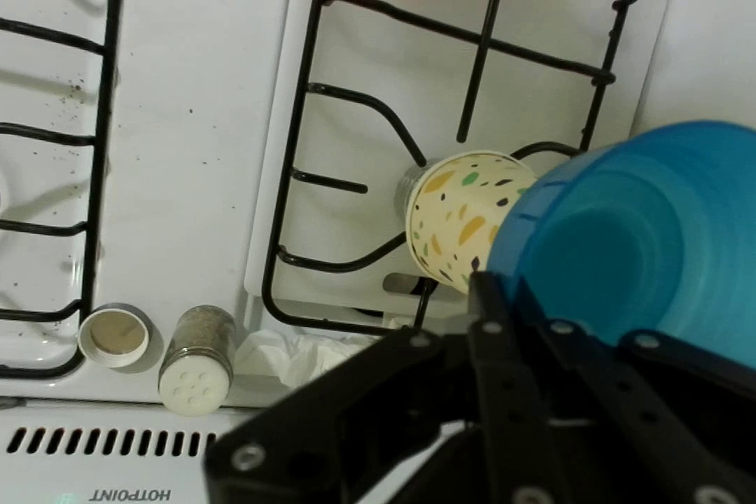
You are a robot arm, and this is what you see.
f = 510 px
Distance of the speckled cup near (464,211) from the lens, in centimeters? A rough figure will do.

25 centimeters

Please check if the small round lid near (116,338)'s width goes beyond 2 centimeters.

yes

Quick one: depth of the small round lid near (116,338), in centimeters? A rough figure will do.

37 centimeters

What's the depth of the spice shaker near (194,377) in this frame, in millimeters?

304 millimeters

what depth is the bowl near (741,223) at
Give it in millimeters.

192 millimeters

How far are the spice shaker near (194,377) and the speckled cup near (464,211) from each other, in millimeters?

188 millimeters

